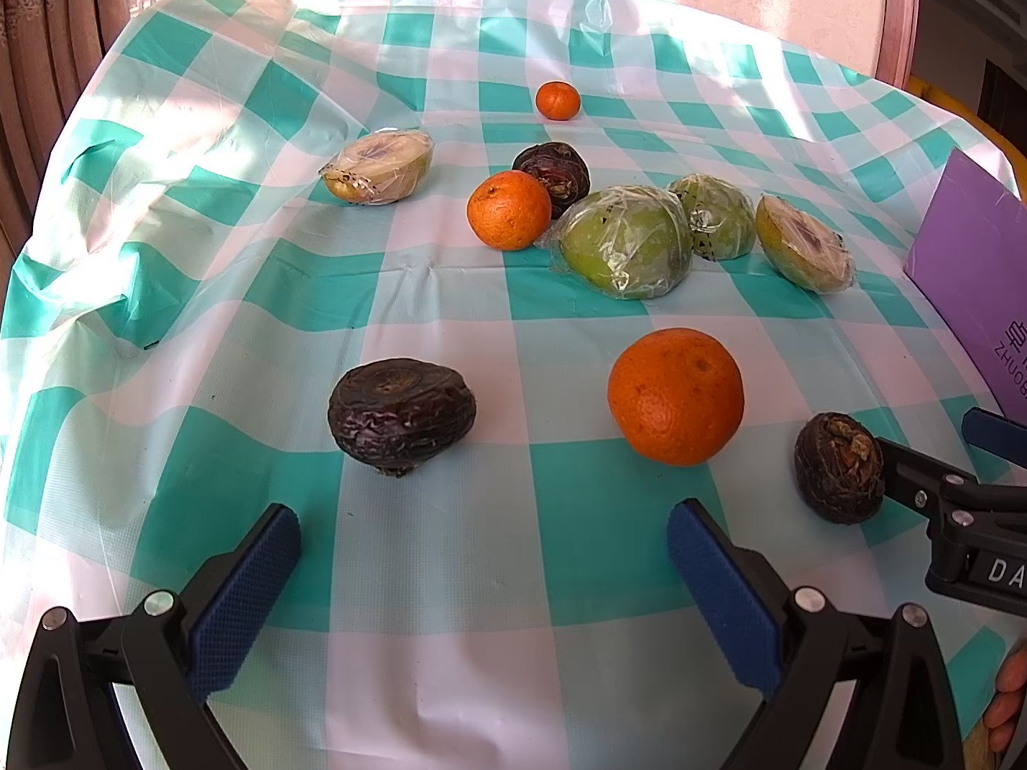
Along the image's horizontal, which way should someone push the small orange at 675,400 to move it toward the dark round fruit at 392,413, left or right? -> Left.
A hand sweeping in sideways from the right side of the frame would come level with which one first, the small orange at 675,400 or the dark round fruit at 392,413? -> The small orange.
